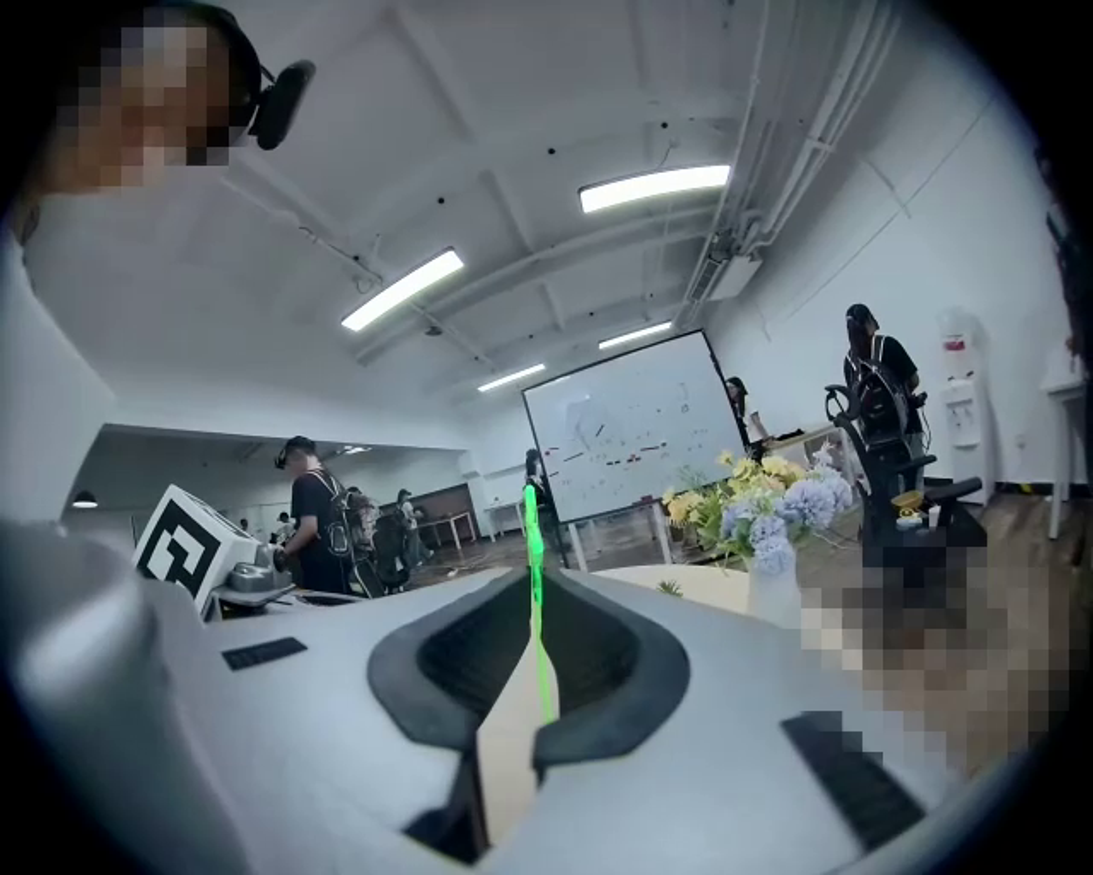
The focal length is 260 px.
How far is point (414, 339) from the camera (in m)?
3.199
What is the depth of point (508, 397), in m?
4.939
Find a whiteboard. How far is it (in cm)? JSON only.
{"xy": [617, 426], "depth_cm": 145.0}
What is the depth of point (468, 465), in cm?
499.1
